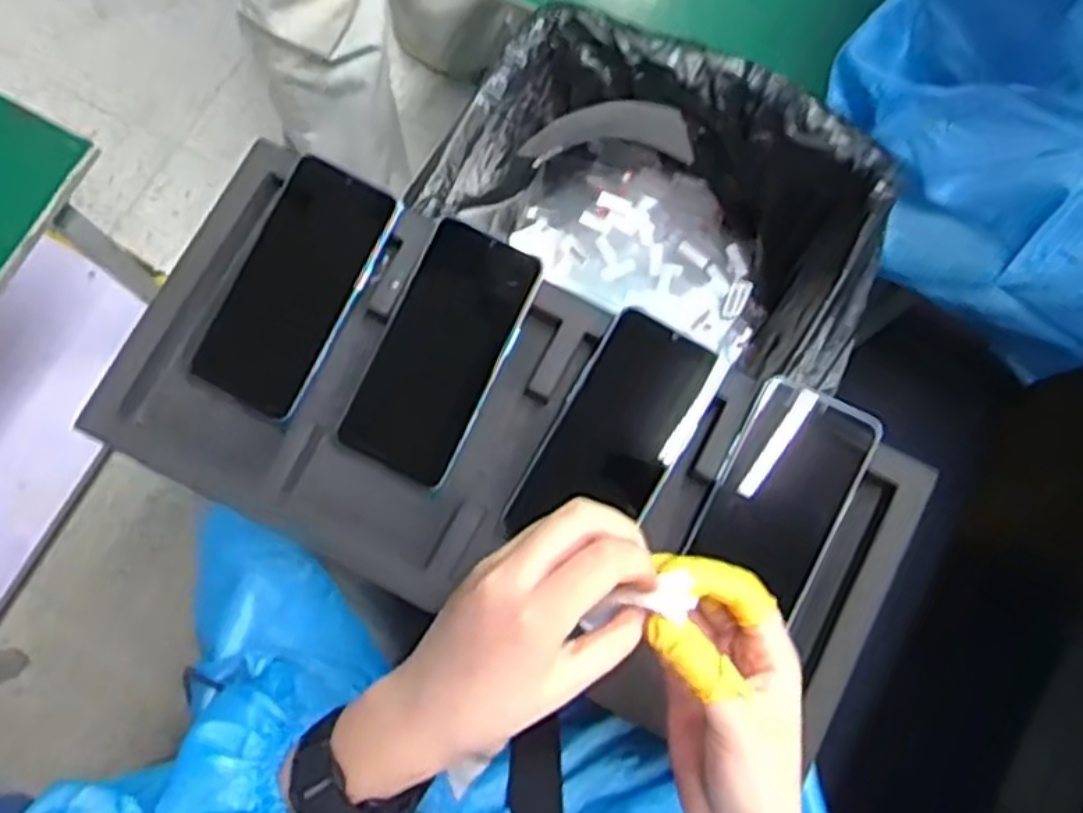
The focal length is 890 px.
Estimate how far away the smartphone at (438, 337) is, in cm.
57.0
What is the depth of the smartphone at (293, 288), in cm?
57.3
